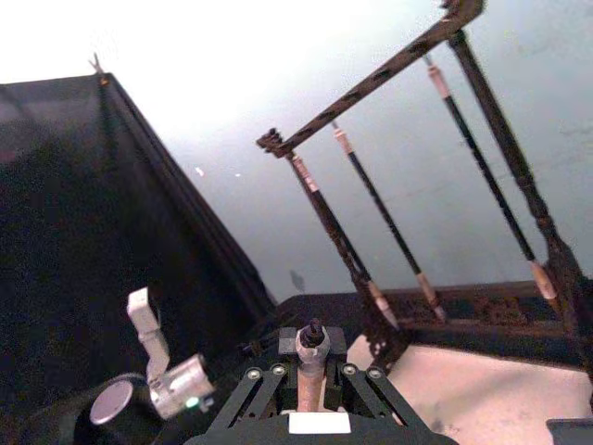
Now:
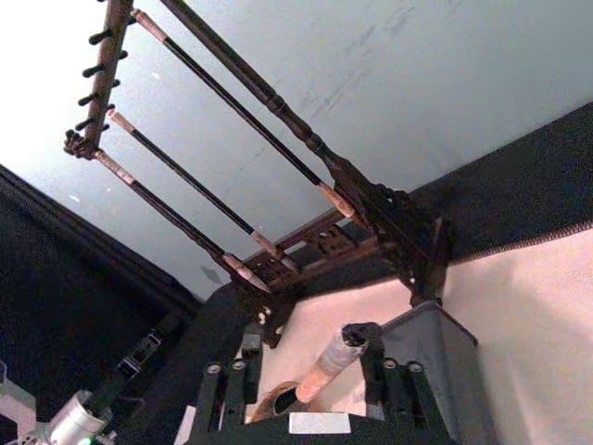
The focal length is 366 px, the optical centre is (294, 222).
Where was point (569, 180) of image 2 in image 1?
out of view
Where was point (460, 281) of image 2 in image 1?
out of view
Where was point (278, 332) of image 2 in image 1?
[388, 366]
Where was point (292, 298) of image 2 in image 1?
[408, 340]
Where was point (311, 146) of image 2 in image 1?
[542, 224]
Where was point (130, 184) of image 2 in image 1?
[312, 192]
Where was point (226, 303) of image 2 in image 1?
[311, 314]
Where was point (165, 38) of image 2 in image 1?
[447, 96]
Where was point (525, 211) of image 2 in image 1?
out of view
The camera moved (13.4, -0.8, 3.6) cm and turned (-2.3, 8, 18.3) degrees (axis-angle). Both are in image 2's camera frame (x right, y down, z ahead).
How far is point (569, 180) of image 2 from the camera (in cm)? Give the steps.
Same point in image 1: out of view, so can't triangulate
Depth ≈ 27.9 cm
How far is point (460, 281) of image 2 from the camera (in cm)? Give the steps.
Same point in image 1: out of view, so can't triangulate
Depth ≈ 29.8 cm
